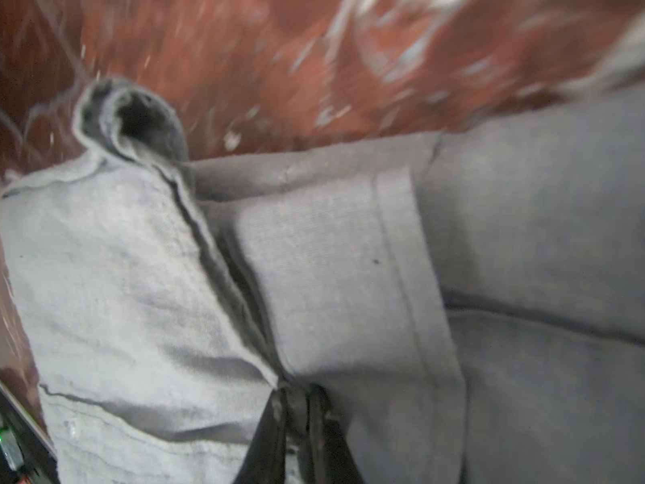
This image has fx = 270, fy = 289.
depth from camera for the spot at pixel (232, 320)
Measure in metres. Approx. 0.086 metres
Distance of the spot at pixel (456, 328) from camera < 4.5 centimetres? No
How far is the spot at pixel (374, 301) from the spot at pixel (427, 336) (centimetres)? Approx. 1.5 centimetres
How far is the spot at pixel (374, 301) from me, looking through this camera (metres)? Approx. 0.073 metres
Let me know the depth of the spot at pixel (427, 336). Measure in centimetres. Approx. 7.2 centimetres
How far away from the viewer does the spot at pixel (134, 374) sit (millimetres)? Approx. 111 millimetres
